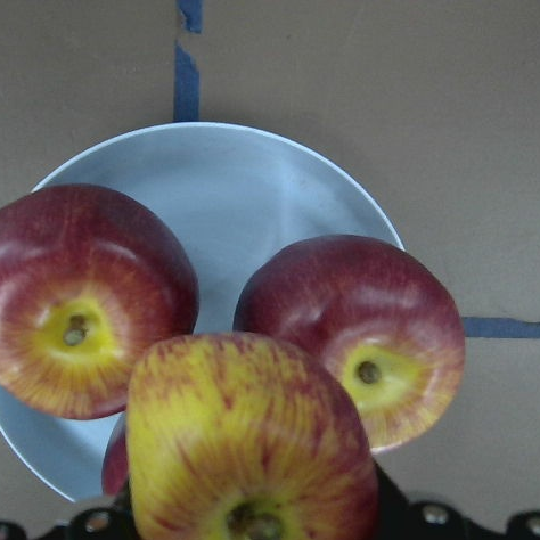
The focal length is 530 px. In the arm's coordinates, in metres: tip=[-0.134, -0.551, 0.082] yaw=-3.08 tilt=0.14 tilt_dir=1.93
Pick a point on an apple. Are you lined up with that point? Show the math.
Apple: pixel (75, 278)
Where the gripper would land: (230, 361)
Error right in the image ≈ -0.051 m
Error up in the image ≈ 0.058 m
Image right, in the arm's axes = (cos(yaw), sin(yaw)) = (cos(-3.08), sin(-3.08)) = (-0.998, -0.062)
Image up, in the arm's axes = (-sin(yaw), cos(yaw)) = (0.062, -0.998)
Move = error right × image right + error up × image up = -0.051 × (-0.998, -0.062) + 0.058 × (0.062, -0.998) = (0.054, -0.055) m
Goal = tip + move = (-0.134, -0.551) + (0.054, -0.055) = (-0.080, -0.606) m
Distance to move = √(0.054² + (-0.055)²) = 0.077 m
Lined up (within 0.02 m)? 0.077 ≥ 0.02, so no
